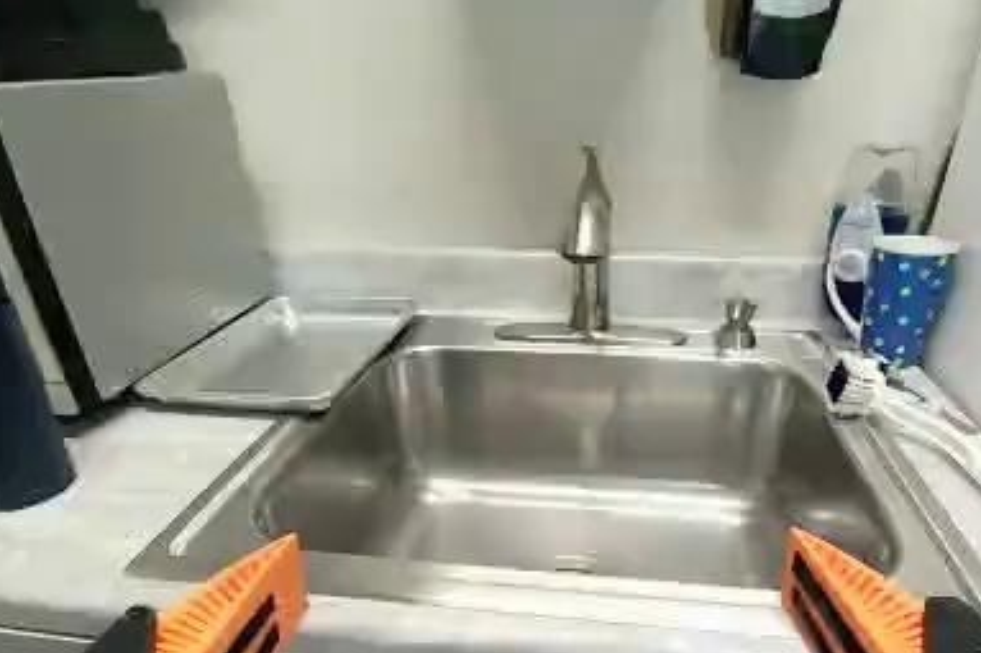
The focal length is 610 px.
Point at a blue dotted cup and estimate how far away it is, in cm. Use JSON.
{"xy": [910, 270], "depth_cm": 66.1}
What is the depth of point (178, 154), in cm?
69.9
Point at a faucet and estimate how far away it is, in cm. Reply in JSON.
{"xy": [585, 244], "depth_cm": 75.5}
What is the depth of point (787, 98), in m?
0.76
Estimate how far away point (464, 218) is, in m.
0.89
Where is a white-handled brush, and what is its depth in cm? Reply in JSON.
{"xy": [859, 393], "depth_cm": 60.7}
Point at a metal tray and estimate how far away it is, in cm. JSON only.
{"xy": [295, 349], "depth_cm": 80.4}
